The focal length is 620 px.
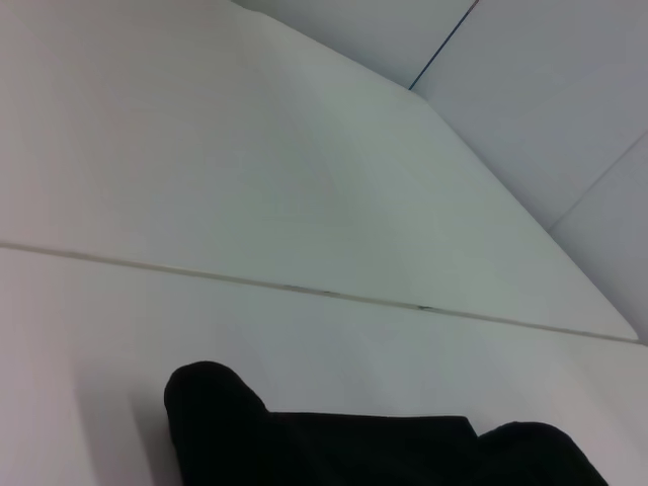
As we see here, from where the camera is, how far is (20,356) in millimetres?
254

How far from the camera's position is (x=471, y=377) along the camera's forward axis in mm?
465

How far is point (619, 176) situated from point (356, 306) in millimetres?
613

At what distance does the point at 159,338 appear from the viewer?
0.306m

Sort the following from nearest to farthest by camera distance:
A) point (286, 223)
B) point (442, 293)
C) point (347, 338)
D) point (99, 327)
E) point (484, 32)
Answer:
point (99, 327)
point (347, 338)
point (286, 223)
point (442, 293)
point (484, 32)

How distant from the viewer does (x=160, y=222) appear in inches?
14.90

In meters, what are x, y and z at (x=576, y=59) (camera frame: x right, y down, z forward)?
(0.393, -0.285, 0.944)

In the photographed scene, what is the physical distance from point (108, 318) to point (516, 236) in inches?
25.15

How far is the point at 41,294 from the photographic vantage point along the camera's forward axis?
0.284 metres

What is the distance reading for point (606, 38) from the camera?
915mm

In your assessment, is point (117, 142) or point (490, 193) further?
point (490, 193)

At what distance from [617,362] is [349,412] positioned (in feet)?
1.504

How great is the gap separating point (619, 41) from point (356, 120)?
0.431 metres

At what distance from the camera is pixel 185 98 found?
1.733ft

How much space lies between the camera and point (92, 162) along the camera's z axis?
1.253 ft

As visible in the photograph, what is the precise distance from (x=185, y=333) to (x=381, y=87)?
0.750m

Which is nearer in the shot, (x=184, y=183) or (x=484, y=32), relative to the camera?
(x=184, y=183)

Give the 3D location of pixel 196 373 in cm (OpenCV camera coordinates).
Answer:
(-5.3, 5.5, 27.1)

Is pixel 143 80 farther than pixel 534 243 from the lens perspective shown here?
No

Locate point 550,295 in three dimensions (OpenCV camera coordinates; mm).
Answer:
(271, 56, 721)

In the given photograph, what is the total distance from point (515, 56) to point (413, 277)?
0.636 meters

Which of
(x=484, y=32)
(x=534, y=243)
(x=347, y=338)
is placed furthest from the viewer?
(x=484, y=32)

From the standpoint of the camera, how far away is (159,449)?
260 mm
